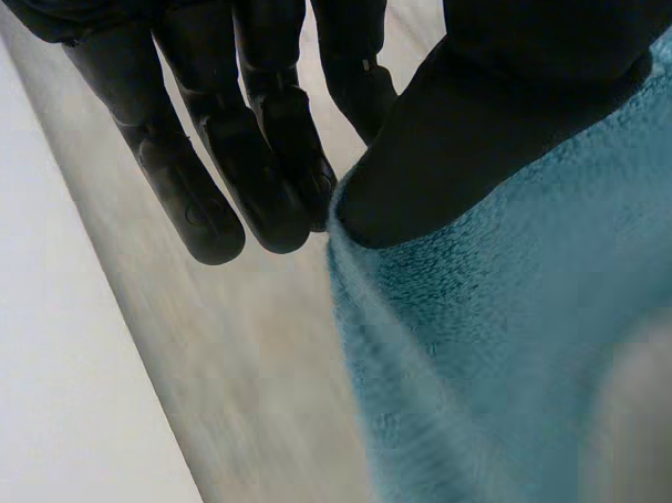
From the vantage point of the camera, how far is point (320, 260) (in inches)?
22.85

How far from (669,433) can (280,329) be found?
18.17 inches

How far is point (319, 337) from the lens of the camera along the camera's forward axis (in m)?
0.56

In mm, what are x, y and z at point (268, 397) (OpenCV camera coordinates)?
(-86, 187, 550)

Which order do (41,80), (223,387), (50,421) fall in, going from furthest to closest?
(41,80)
(223,387)
(50,421)

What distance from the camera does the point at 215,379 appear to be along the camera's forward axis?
0.56m

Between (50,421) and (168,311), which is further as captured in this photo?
(168,311)

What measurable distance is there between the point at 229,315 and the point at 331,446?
0.696 feet

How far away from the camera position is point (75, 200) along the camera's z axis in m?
0.65

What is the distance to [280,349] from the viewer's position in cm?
56.2

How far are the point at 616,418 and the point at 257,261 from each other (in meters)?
0.47

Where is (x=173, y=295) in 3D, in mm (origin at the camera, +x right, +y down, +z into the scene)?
(-226, 62, 599)

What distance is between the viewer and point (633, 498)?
47.1 cm

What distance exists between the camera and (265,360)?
56.1cm

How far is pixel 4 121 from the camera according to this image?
24.87 inches

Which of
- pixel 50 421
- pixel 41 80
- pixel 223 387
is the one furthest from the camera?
pixel 41 80

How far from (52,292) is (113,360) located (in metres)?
0.11

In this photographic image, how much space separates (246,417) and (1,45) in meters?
0.72

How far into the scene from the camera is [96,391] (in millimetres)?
499

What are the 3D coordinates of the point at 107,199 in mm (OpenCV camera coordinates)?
(-342, -78, 645)

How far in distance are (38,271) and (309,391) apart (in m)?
0.37

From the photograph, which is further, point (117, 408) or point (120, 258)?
point (120, 258)
